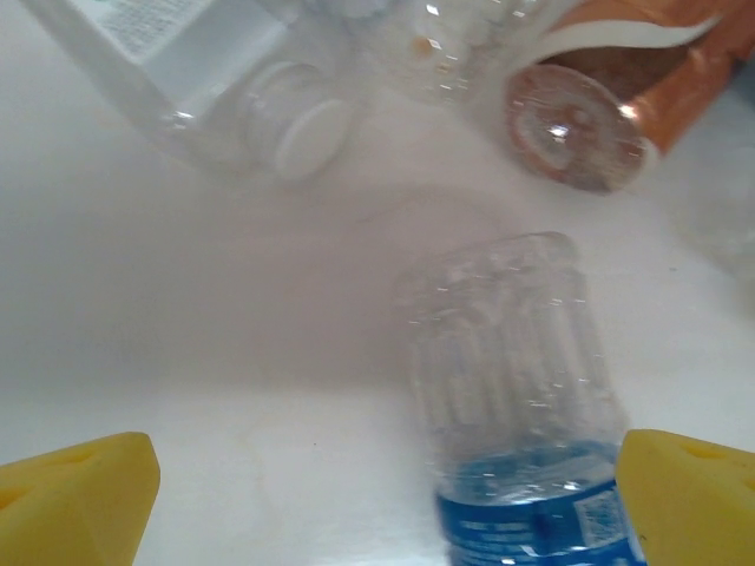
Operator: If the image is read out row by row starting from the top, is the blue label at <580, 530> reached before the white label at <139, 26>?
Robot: No
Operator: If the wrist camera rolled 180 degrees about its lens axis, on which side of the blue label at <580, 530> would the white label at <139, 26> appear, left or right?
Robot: Right
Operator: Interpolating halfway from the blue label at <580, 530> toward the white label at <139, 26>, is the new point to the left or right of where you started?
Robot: Left
